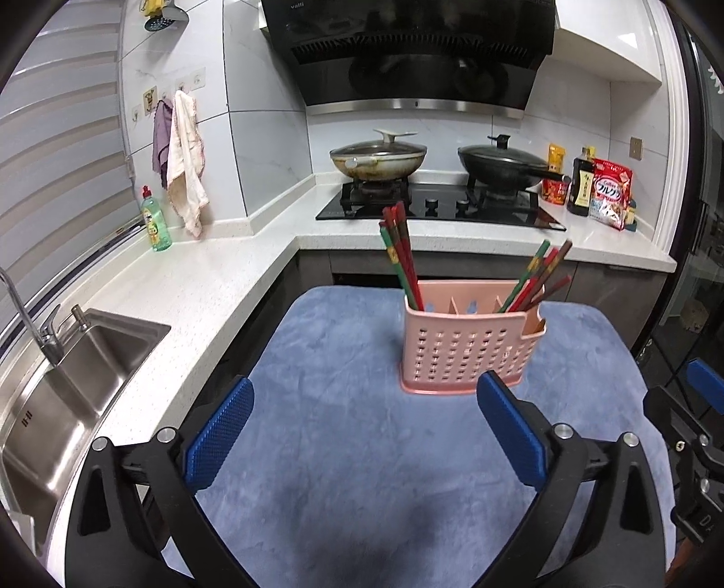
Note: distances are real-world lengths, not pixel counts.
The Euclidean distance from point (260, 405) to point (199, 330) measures 16.7cm.
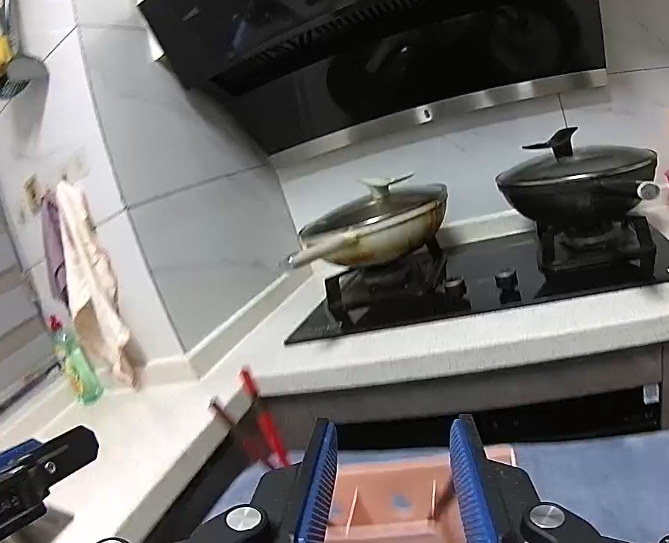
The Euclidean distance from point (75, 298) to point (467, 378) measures 75.2cm.
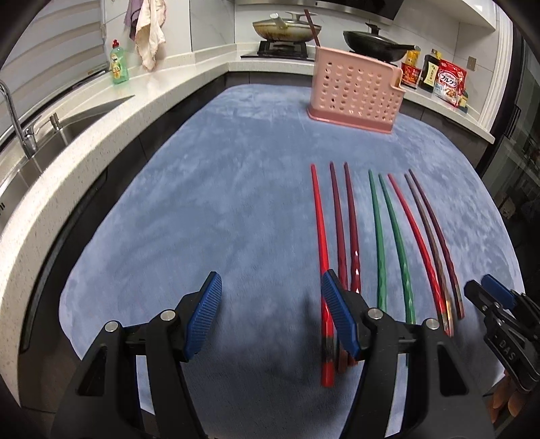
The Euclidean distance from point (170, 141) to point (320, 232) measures 26.9cm.
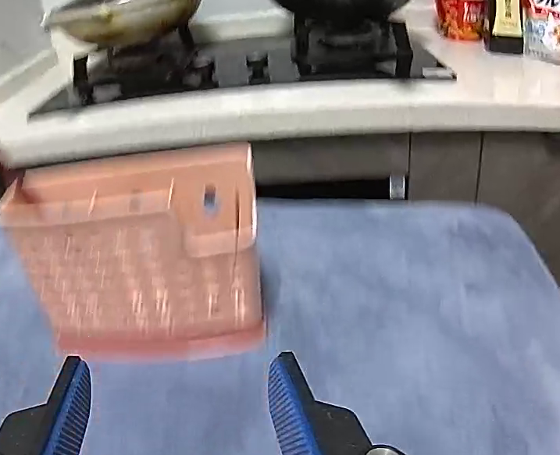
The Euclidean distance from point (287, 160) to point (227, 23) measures 59.1cm.
